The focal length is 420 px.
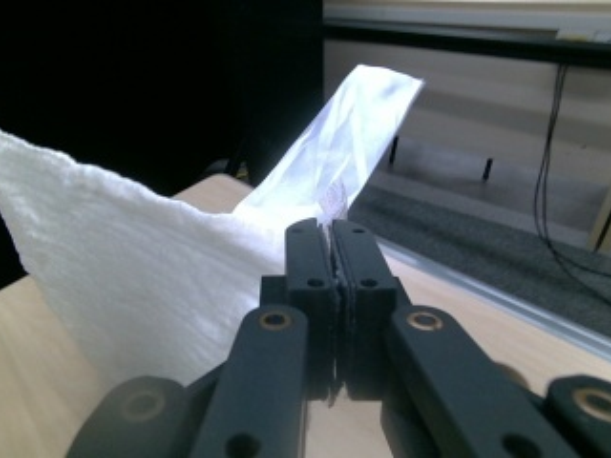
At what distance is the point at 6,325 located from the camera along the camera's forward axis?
509 mm

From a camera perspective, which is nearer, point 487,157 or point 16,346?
point 16,346

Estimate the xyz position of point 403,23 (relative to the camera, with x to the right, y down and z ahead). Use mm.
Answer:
(323, -679, 1380)

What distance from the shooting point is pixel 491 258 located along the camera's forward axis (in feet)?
4.806

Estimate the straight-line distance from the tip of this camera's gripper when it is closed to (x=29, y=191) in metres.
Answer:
0.214

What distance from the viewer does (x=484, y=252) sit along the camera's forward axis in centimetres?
149.2

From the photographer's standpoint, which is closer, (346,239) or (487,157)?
(346,239)

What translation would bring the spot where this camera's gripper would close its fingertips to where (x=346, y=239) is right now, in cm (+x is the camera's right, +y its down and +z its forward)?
(0.6, -0.4, -1.6)

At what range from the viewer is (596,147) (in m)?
1.254

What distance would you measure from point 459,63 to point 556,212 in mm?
659

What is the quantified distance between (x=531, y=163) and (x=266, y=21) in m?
0.983

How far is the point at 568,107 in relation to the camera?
1.255 m

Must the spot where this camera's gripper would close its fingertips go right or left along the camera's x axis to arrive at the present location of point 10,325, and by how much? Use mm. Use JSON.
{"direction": "left", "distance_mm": 379}

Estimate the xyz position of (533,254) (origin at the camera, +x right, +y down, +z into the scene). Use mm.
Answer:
(778, 88, 1449)

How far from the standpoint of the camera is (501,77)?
135.1 cm

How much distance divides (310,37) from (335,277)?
1.444 m

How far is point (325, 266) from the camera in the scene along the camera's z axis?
0.284 feet

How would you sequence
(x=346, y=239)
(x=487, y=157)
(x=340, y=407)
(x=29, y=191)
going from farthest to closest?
1. (x=487, y=157)
2. (x=340, y=407)
3. (x=29, y=191)
4. (x=346, y=239)

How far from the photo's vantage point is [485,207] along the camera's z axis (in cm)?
169.3

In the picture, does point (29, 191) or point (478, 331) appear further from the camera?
point (478, 331)

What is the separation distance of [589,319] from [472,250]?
1.319ft

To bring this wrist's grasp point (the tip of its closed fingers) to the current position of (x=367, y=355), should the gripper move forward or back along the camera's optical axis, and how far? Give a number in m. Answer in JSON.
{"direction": "back", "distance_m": 0.035}

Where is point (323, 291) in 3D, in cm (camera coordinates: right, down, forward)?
(0.3, 1.2, 7.8)

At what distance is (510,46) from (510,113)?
33.1 cm

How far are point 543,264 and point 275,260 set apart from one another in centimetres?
148.6

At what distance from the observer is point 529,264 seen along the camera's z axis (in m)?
1.420

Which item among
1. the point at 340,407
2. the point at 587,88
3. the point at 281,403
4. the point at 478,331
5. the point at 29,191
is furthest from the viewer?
the point at 587,88
